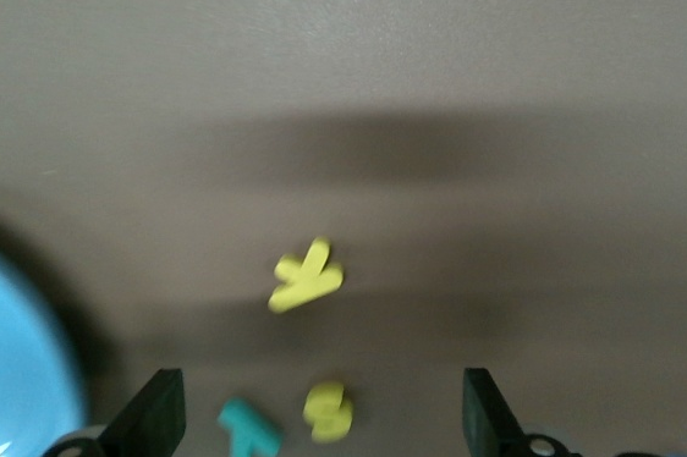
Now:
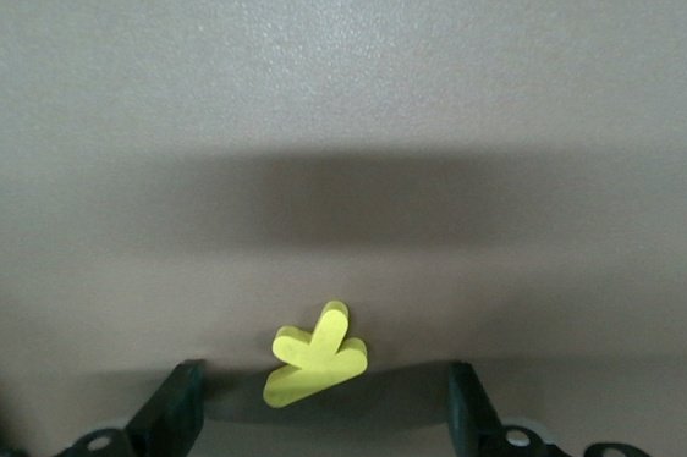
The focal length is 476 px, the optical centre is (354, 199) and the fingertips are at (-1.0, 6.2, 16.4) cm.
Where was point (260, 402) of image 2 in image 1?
[266, 309]
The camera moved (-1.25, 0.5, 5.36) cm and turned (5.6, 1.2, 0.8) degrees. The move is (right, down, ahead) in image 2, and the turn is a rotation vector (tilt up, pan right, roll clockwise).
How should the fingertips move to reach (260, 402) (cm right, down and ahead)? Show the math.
Match in image 1: (266, 309)
Lens distortion: small
With the camera's turn undone = (266, 309) rotated by (-5.6, -1.2, -0.8) degrees = (255, 361)
Shift in y = 361 − 402 = -41 px
Pixels from centre = 361 − 199 = 162 px
Depth = (focal length × move down − pixels from centre × move ahead) ÷ shift = (476 × 0.5 − 162 × 5.36) ÷ (-41) = (238 − 868.32) ÷ (-41) = -630.32 ÷ (-41) = 15.4 cm
Right of the camera = (x − centre x) × depth ÷ focal length = (260 − 354) × 15.4 ÷ 476 = -3.0 cm
Down from the camera = (y − centre y) × depth ÷ focal length = (402 − 199) × 15.4 ÷ 476 = 6.6 cm
Offset = (right, down, depth) − fingertips = (-3.0, 6.6, 15.4) − (-1.0, 6.2, 16.4) = (-2.0, 0.4, -1.0) cm
Would the fingertips close on that exact spot? maybe
